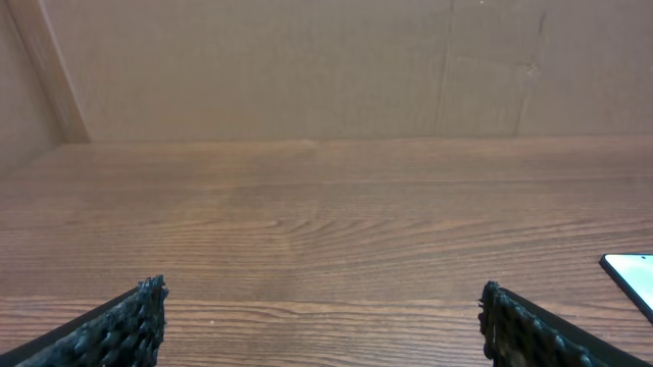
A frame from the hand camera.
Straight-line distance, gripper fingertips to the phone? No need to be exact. about 358 mm
